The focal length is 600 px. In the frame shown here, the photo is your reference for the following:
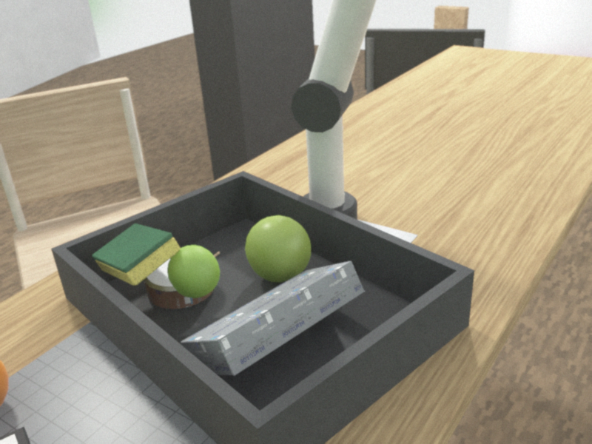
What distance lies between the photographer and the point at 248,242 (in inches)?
29.18

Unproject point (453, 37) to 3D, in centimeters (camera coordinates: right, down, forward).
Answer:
(55.2, -64.5, 209.0)

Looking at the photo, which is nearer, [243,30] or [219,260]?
[219,260]

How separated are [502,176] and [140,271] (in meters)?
0.640

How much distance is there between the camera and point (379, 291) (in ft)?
2.412

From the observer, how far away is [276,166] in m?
1.095

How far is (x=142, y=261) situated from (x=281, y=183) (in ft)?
1.374

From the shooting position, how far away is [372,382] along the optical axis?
566mm

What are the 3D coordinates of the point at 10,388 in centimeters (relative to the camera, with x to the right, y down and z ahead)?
(-30.0, 17.5, 62.9)

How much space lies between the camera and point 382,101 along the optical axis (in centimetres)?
139.1

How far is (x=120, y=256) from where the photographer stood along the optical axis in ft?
2.208

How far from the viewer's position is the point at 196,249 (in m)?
0.677

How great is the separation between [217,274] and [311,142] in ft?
0.808

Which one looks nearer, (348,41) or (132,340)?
(132,340)

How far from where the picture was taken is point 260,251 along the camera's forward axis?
72.3 cm

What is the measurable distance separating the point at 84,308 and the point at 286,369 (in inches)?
10.46

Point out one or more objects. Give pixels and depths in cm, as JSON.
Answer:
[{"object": "sponge", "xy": [136, 253], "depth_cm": 66.0}, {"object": "box", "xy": [274, 318], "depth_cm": 59.1}]
